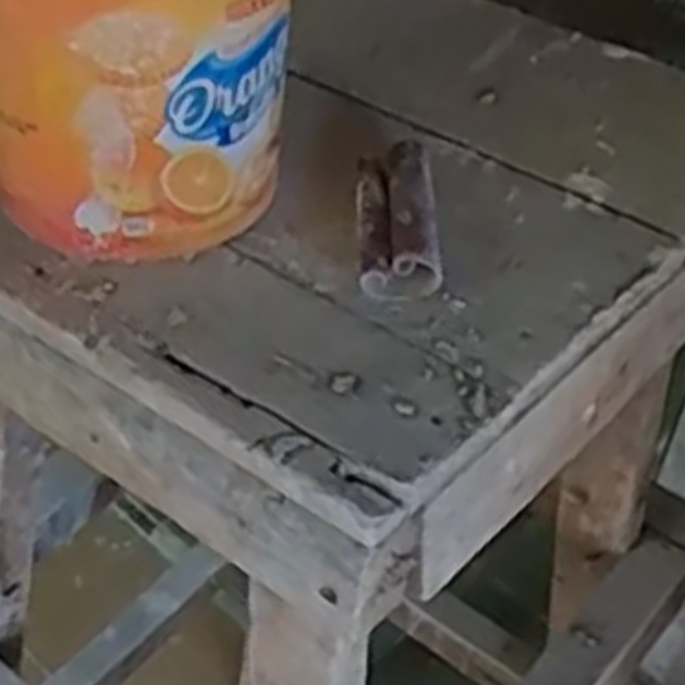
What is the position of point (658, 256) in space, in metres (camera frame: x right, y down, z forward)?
(0.148, -0.040, 0.581)

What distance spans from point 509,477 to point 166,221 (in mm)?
192

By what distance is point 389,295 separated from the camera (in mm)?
545

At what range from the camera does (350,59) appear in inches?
27.87

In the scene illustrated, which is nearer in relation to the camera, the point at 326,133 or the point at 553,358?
the point at 553,358

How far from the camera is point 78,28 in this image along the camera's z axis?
47.7cm

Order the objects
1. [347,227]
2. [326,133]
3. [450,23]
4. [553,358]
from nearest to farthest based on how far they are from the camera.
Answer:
[553,358] < [347,227] < [326,133] < [450,23]

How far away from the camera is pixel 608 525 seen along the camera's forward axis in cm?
86.4

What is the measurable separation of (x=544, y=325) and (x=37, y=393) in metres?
0.235

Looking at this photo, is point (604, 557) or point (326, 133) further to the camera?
point (604, 557)

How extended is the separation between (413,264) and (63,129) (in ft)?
0.543

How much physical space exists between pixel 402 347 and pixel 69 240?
6.46 inches

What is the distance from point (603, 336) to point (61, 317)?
0.802ft

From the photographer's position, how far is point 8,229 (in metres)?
0.553

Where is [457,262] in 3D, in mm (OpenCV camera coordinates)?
(53, -37, 568)

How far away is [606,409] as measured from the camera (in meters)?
0.587

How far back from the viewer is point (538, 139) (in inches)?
25.68

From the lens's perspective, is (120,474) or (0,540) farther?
(0,540)

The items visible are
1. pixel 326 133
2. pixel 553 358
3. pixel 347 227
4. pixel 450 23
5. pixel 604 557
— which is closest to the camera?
pixel 553 358

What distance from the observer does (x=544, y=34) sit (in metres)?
0.725

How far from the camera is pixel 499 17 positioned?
2.417ft

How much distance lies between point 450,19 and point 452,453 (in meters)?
0.353

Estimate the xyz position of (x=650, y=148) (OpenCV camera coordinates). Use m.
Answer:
(0.159, -0.100, 0.642)
